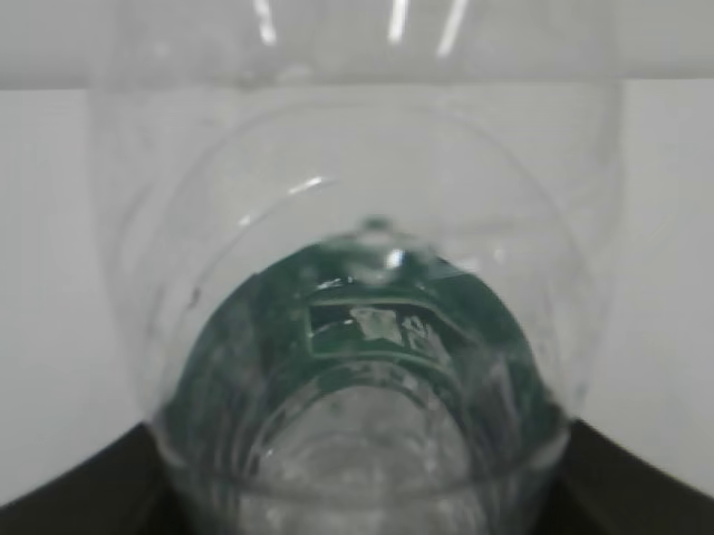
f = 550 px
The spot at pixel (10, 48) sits 391 millimeters from the camera.
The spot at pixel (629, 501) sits 64 millimeters from the camera.
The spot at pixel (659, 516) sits 60 millimeters from the camera.
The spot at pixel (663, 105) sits 322 millimeters from the camera.
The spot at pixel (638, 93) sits 336 millimeters from the camera.
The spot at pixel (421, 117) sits 334 millimeters from the camera.
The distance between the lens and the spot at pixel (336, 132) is 328 millimeters.
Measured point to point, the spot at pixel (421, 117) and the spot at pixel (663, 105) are 140 millimeters apart.
